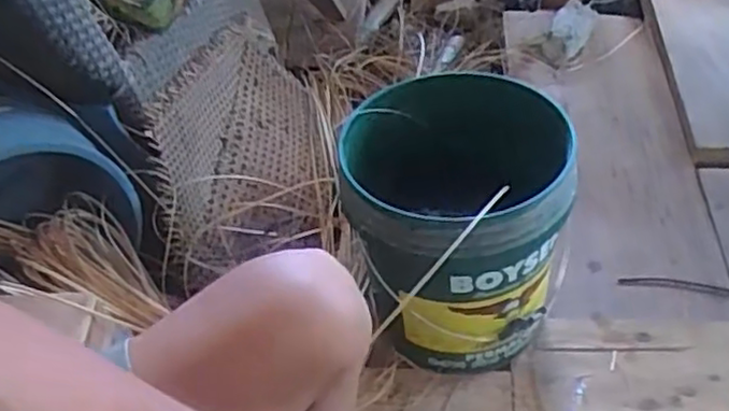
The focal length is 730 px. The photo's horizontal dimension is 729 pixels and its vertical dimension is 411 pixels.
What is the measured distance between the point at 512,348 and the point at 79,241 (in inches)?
23.25

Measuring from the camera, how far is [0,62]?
0.860 m

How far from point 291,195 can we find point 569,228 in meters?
0.452

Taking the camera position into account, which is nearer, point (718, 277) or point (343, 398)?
point (343, 398)

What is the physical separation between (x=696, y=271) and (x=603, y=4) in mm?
748

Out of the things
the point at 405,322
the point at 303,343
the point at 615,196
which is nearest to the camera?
the point at 303,343

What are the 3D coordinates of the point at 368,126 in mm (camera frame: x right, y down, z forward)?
(5, -106, 985)

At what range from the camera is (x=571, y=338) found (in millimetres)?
1051

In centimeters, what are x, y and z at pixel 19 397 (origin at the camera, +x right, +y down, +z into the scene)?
(-13.6, 7.6, 29.0)

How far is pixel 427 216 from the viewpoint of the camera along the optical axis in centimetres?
81.0

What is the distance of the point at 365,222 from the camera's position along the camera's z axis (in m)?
0.876

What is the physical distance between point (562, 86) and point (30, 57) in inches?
38.54

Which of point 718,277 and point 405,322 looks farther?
point 718,277

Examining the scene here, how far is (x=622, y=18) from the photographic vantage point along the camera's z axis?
157.3 centimetres

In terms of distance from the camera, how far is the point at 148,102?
976mm

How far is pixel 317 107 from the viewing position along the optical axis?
135.2 cm

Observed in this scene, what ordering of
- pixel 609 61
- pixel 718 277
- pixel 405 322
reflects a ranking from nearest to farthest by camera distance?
pixel 405 322 < pixel 718 277 < pixel 609 61

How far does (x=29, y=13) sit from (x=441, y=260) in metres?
0.535

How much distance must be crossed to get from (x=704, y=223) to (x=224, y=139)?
2.555ft

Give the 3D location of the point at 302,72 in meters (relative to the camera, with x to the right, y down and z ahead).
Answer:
(-0.122, -0.263, 1.448)

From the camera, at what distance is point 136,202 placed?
0.958m

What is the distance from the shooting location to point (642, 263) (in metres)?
1.145

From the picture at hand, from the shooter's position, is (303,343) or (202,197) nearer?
(303,343)
